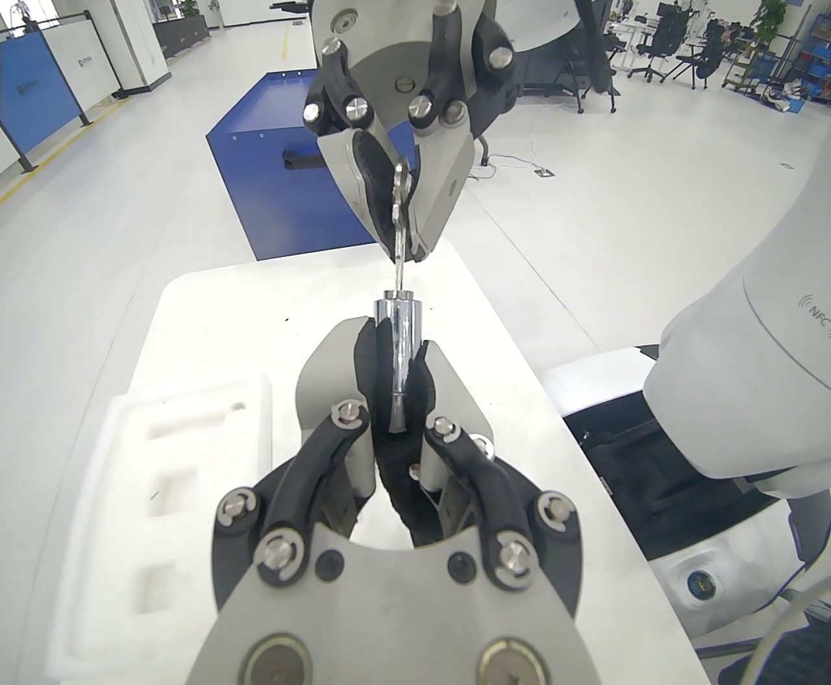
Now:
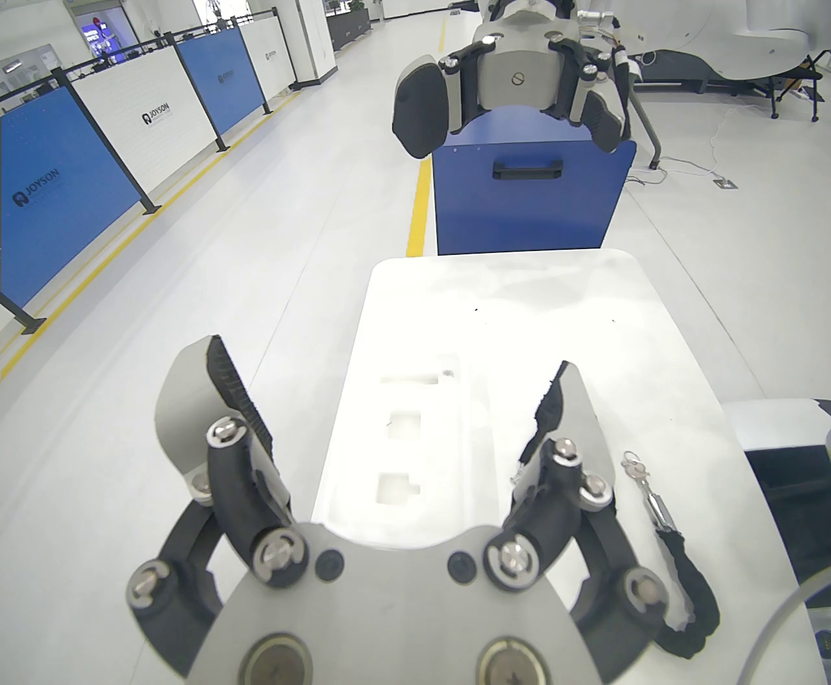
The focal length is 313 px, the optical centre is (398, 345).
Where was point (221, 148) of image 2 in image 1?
[26, 168]
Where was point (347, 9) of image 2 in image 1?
[179, 15]
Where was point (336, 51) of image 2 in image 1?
[169, 58]
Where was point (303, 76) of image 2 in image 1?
[129, 84]
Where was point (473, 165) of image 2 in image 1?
[261, 155]
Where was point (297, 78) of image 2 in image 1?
[122, 85]
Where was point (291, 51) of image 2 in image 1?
[111, 57]
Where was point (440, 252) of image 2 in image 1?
[257, 257]
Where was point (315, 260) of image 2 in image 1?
[146, 286]
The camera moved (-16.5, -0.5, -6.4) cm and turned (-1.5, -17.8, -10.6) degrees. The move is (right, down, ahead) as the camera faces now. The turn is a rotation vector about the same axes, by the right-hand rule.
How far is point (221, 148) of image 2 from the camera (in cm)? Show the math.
In image 1: (26, 168)
Lens distortion: too large to triangulate
Depth ≈ 333.5 cm
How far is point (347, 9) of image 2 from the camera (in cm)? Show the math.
In image 1: (179, 15)
Lens distortion: too large to triangulate
Depth ≈ 525.0 cm
